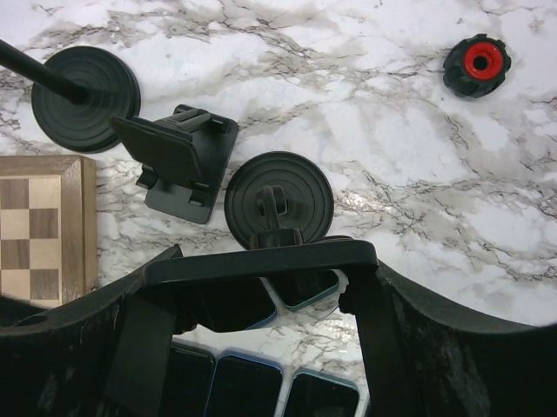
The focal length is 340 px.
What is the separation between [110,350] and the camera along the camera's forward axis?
0.083 m

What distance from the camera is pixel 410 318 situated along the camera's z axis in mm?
78

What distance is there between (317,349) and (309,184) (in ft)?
0.566

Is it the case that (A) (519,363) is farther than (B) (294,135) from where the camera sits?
No

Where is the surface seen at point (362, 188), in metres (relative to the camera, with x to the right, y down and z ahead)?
(0.085, -0.023, 0.357)

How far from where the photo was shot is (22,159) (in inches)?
13.56

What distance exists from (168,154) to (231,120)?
10.5cm

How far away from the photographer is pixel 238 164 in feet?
1.188

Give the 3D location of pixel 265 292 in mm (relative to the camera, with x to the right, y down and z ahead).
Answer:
(-5, 28, 115)

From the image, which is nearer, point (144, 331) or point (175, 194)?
point (144, 331)

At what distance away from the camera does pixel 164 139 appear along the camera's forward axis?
0.804ft

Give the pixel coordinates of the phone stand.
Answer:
(278, 199)

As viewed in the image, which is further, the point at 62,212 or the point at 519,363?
the point at 62,212

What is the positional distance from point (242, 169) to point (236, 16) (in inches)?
6.56

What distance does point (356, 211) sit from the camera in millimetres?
357

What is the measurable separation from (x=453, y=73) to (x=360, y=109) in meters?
0.095

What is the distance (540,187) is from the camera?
35.1 cm

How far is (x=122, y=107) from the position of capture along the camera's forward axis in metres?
0.352
